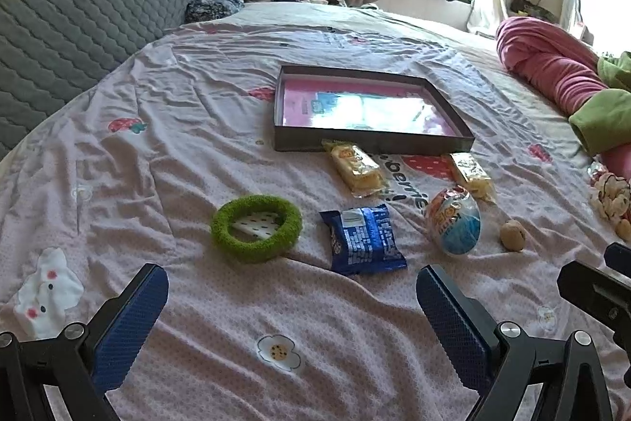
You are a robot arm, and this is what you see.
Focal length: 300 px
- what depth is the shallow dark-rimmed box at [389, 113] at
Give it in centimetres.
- That's 48.2 cm.
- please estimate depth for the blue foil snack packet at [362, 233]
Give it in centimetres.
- The camera is 25.9 cm from the blue foil snack packet at [362, 233].
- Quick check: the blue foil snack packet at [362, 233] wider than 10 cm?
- No
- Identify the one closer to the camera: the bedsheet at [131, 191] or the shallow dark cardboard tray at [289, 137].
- Closer: the bedsheet
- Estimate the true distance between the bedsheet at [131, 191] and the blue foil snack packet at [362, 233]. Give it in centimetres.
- ~25.3 cm
